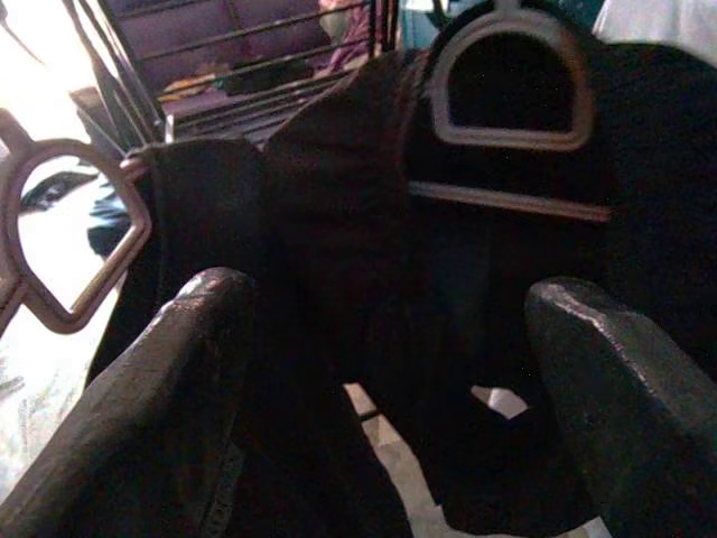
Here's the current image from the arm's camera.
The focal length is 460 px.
Let me know the depth of pixel [594, 213]. Give it in inches. Round it. Around 8 in.
What's the camera depth reading for pixel [436, 188]? Give it in inches. Round it. Around 10 in.
Work out how far pixel [530, 75] is from the camera's viewpoint. Give it in inches. Round it. Around 8 in.
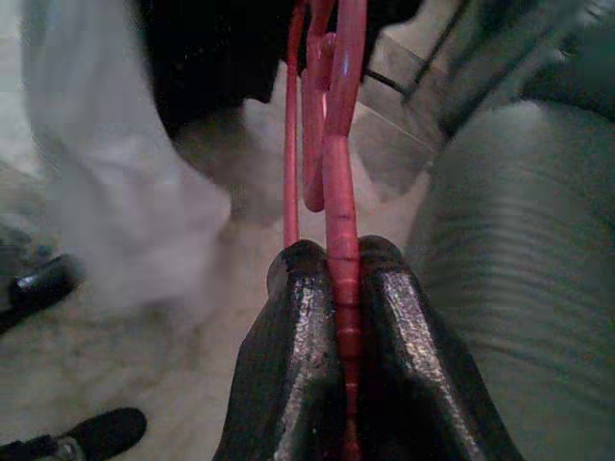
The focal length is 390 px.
Let me know the depth of pixel [436, 75]. Give it in inches. Round it. Around 40 in.
What's the camera depth reading for pixel [537, 178]? Give it in inches. Round it. Around 18 in.
Work out how far pixel [28, 431] is from the camera's viewpoint. Give it in inches. Round it. Around 22 in.
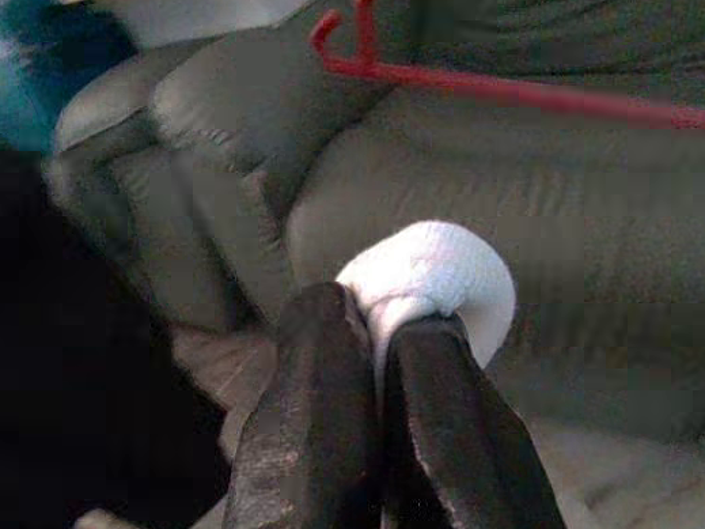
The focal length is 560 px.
Let me know the depth of pixel [442, 208]. Give it in inches. Round it. Around 24 in.
What's the camera depth reading for pixel [336, 367]? Give it in inches. Round it. Around 3 in.
Work out how far pixel [270, 49] is from the camera's viewpoint. Give it in inches. Round it. Around 28 in.
